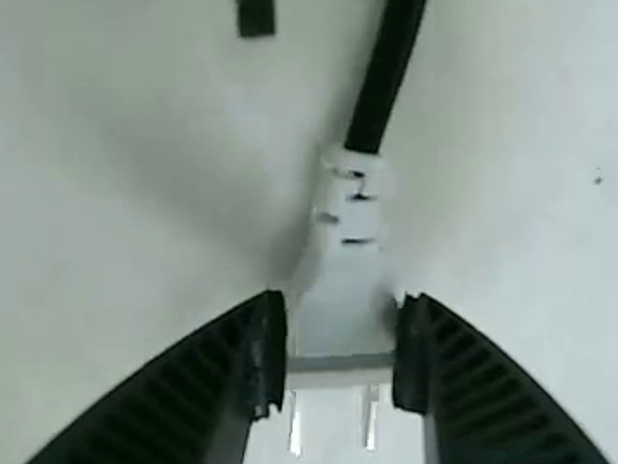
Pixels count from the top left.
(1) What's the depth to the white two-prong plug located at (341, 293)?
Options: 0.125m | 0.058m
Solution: 0.125m
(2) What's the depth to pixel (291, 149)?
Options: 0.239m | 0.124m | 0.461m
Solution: 0.124m
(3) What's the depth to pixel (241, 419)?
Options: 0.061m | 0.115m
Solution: 0.115m
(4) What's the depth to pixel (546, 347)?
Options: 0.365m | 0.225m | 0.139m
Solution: 0.139m
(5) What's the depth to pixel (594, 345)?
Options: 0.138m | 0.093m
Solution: 0.138m
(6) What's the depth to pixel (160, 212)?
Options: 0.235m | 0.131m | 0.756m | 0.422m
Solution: 0.131m
